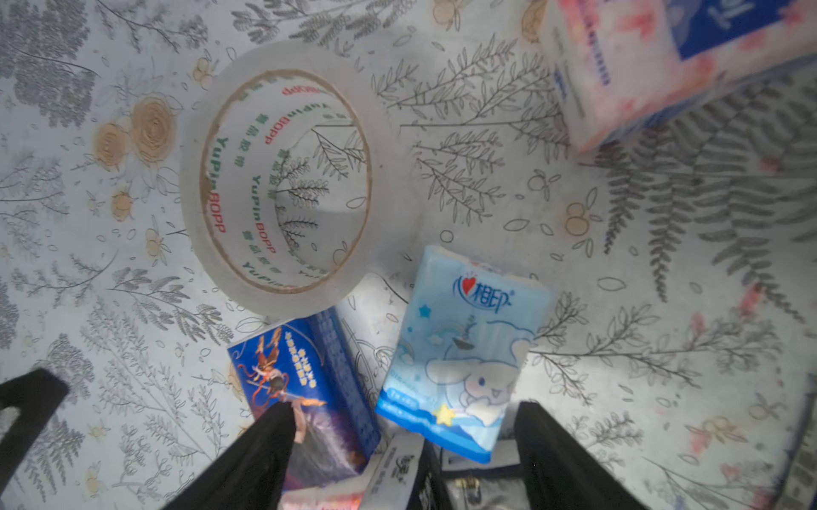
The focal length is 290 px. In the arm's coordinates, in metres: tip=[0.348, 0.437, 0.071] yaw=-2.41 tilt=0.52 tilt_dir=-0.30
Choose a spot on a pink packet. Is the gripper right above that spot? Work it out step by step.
Pink packet: pixel (664, 66)
Going straight down, the gripper lands at: (421, 387)
Error right in the picture ≈ 0.076 m
Error up in the picture ≈ 0.106 m
Picture right, in the arm's axes = (cos(yaw), sin(yaw)) = (cos(-2.41), sin(-2.41)) = (-0.744, -0.668)
Picture up, in the arm's axes = (-sin(yaw), cos(yaw)) = (0.668, -0.744)
Move = error right × picture right + error up × picture up = 0.076 × (-0.744, -0.668) + 0.106 × (0.668, -0.744) = (0.014, -0.130) m
Goal = tip + move = (0.348, 0.437) + (0.014, -0.130) = (0.362, 0.307) m
Length of the move = √(0.014² + (-0.130)²) = 0.131 m
Lined up (within 0.02 m)? 0.131 ≥ 0.02, so no
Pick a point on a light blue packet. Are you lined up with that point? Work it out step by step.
Light blue packet: pixel (464, 352)
Going straight down, the gripper lands at: (421, 387)
Error right in the picture ≈ 0.017 m
Error up in the picture ≈ 0.016 m
Picture right, in the arm's axes = (cos(yaw), sin(yaw)) = (cos(-2.41), sin(-2.41)) = (-0.744, -0.668)
Picture up, in the arm's axes = (-sin(yaw), cos(yaw)) = (0.668, -0.744)
Move = error right × picture right + error up × picture up = 0.017 × (-0.744, -0.668) + 0.016 × (0.668, -0.744) = (-0.002, -0.023) m
Goal = tip + move = (0.348, 0.437) + (-0.002, -0.023) = (0.346, 0.414) m
Length of the move = √((-0.002)² + (-0.023)²) = 0.023 m
Lined up (within 0.02 m)? 0.023 ≥ 0.02, so no
